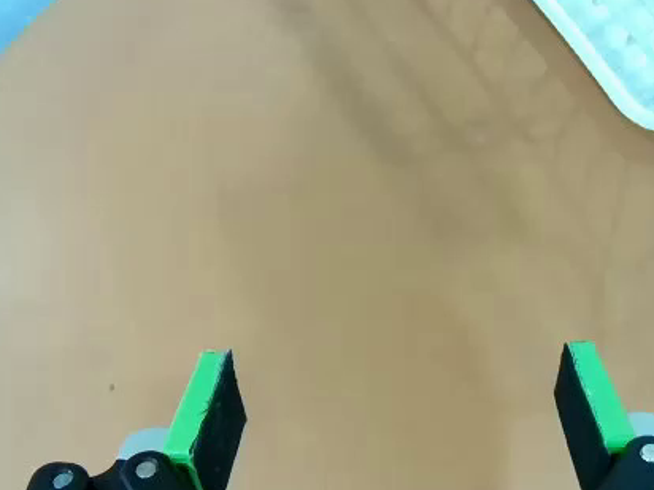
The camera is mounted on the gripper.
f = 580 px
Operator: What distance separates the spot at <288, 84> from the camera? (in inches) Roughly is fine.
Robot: 12 inches.
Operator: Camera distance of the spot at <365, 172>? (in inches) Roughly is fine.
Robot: 12 inches.
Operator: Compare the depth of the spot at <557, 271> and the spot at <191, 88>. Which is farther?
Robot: The spot at <191, 88>.
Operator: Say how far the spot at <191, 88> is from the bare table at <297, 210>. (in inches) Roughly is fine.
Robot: 4 inches.
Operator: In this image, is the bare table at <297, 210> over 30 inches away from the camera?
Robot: No.
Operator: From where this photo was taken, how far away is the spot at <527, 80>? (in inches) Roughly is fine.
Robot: 11 inches.
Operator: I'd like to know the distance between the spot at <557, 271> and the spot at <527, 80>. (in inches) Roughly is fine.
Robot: 4 inches.
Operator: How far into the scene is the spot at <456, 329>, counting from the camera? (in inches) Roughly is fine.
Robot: 11 inches.
